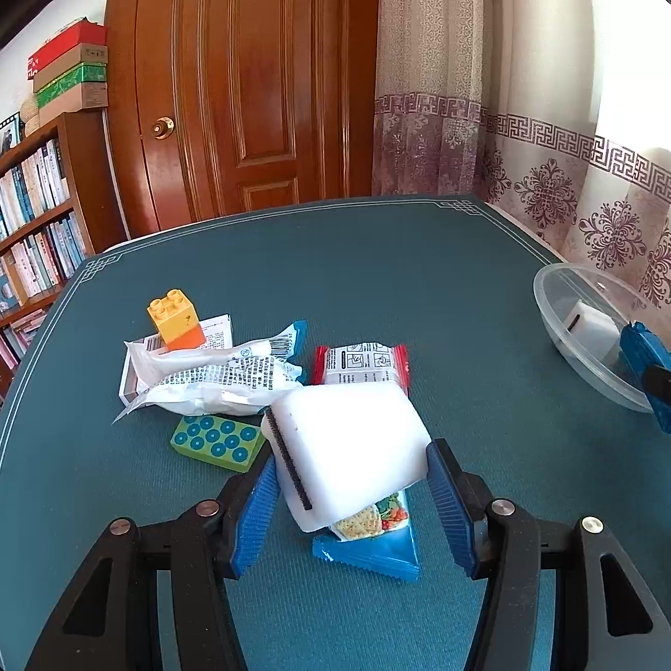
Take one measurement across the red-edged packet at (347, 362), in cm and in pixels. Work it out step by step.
Real size ~ 7.0 cm
Edges: (314, 359), (409, 369)
Size in pixels = sqrt((409 - 314)**2 + (369 - 359)**2) = 96 px
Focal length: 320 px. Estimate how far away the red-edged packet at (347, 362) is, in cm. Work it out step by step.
Depth = focal length * real size / size in pixels = 320 * 7.0 / 96 = 23.3 cm
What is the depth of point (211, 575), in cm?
5.3
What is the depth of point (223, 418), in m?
0.196
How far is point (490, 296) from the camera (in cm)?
32.0
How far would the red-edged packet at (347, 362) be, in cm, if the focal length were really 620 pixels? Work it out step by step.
Depth = focal length * real size / size in pixels = 620 * 7.0 / 96 = 45.2 cm
